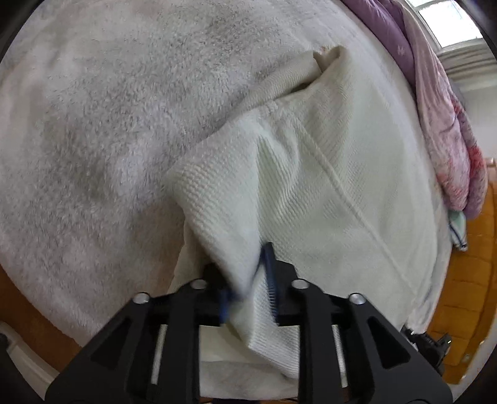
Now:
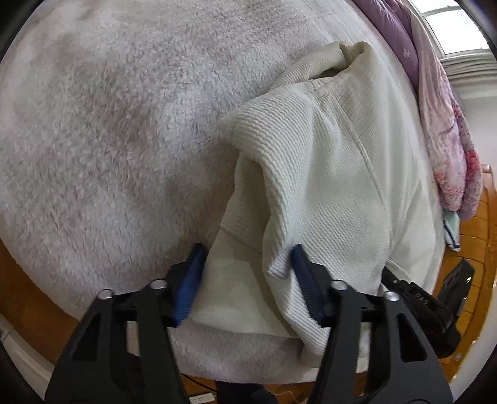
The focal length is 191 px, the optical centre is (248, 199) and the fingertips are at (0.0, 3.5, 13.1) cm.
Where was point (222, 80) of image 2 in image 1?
[175, 120]
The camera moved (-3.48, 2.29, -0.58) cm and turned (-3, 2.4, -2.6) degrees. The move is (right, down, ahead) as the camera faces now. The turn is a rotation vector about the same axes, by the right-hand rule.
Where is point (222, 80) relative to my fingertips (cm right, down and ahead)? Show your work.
Match in image 1: (175, 120)
Lens distortion: too large to triangulate
Depth by eye ≈ 11.8 cm
Right of the camera ≈ -1.9 cm
Down from the camera ≈ -8.7 cm
From the fingertips = (right, down, depth) - fingertips = (-1.9, -8.7, 11.8) - (0.0, 3.5, 13.1) = (-1.9, -12.2, -1.3) cm
Between the fingers? no
